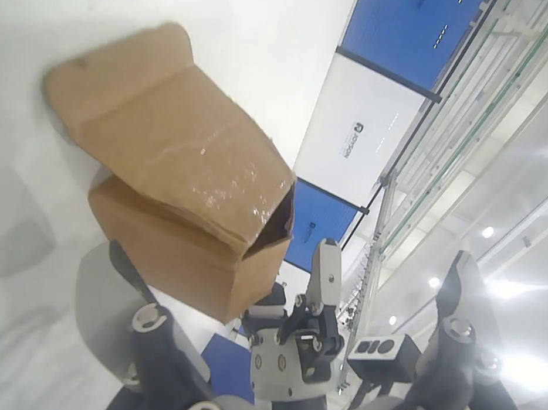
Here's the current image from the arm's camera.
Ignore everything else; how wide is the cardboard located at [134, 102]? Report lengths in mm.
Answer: Approx. 98 mm.
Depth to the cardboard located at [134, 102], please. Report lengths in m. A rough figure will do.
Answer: Approx. 0.12 m.
